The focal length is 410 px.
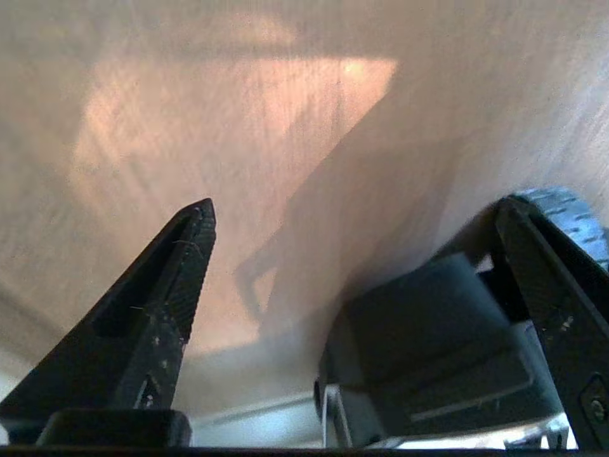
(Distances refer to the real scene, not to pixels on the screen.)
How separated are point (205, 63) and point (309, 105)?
0.288ft

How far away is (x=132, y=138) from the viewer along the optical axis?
329 millimetres

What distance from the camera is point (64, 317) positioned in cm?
50.1

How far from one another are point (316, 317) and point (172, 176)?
0.371 m

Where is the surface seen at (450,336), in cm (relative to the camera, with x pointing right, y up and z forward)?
(14.5, -10.8, 40.1)

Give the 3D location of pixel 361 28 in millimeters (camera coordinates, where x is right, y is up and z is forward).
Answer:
(41, 144, 298)

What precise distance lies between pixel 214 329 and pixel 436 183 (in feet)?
1.260

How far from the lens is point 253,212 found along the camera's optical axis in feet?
1.411

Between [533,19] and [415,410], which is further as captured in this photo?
[415,410]

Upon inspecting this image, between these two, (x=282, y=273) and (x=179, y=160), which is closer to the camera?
(x=179, y=160)

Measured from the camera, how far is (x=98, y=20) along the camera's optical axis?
25.9 centimetres

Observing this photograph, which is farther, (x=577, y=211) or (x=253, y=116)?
(x=577, y=211)

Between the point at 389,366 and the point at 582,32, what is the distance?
13.90 inches

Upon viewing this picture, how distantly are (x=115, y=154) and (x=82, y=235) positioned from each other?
0.355 ft

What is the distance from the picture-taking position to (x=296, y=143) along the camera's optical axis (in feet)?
1.216

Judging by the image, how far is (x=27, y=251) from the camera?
401 millimetres

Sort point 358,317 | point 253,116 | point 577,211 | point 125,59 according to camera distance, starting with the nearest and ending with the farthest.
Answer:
point 125,59 < point 253,116 < point 577,211 < point 358,317

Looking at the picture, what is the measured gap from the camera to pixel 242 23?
0.912ft

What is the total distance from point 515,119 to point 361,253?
24.0cm

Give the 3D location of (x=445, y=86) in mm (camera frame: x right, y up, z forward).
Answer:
(122, 123, 355)

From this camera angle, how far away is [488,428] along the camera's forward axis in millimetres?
333

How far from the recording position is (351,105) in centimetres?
35.0

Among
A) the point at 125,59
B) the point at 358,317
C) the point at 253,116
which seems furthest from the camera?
the point at 358,317
